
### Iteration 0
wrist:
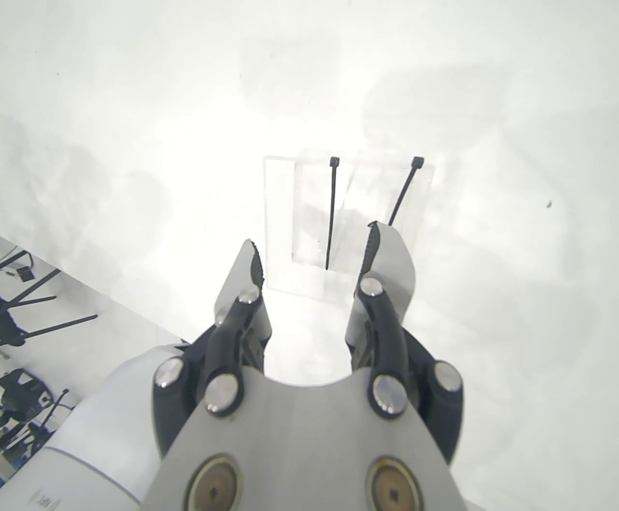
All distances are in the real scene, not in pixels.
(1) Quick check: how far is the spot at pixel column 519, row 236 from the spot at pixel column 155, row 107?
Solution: About 29.4 centimetres.

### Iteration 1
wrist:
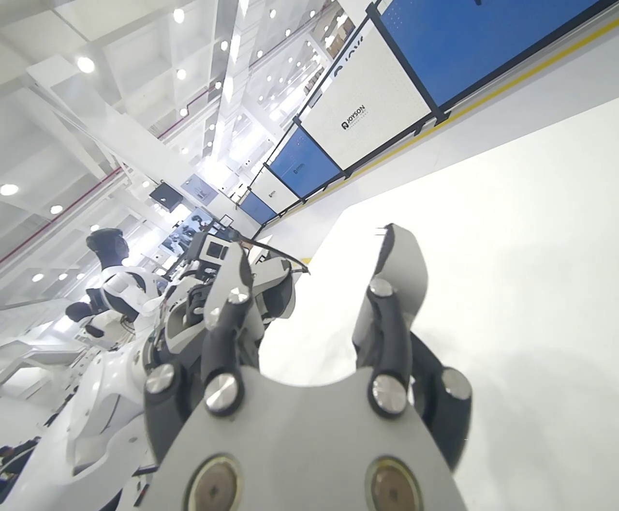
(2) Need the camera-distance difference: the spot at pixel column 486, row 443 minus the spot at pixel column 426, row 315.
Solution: About -10.4 centimetres.
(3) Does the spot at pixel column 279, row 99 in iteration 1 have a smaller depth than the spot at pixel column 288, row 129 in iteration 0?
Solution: No.
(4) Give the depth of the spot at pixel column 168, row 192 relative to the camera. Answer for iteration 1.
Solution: About 486.5 centimetres.
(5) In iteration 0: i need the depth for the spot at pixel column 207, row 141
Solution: About 18.1 centimetres.
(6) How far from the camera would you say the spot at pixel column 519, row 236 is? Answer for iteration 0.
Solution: About 14.1 centimetres.
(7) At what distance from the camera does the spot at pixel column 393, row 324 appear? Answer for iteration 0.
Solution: About 6.6 centimetres.
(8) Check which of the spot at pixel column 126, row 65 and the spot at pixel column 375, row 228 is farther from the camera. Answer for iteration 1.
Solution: The spot at pixel column 126, row 65.
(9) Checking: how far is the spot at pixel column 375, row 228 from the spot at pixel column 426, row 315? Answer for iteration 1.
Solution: About 25.3 centimetres.
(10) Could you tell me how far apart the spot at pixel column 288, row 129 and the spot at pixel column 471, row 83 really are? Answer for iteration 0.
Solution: About 11.1 centimetres.
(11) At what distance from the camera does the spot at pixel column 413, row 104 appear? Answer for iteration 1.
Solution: About 217.2 centimetres.
